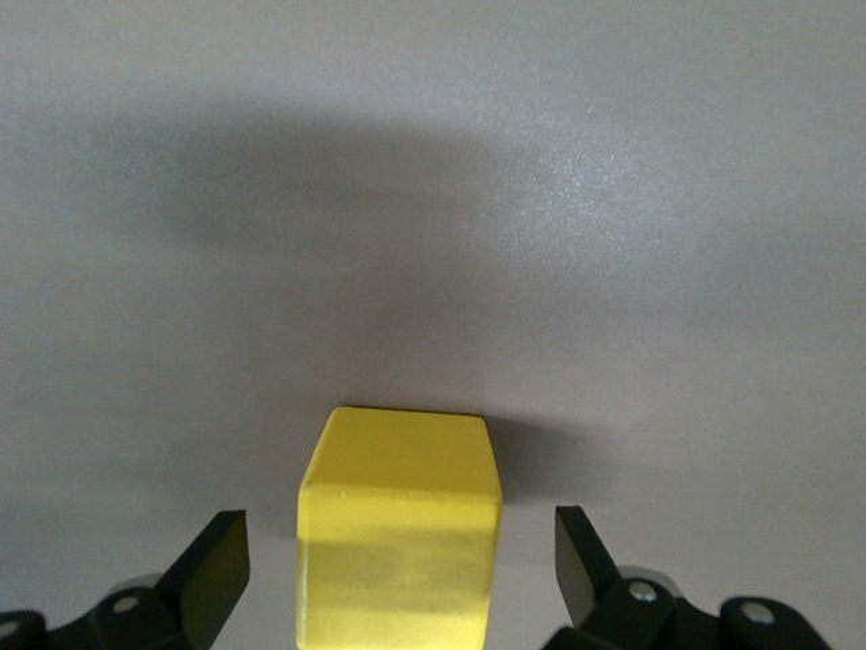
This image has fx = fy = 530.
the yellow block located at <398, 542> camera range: 5.0 inches
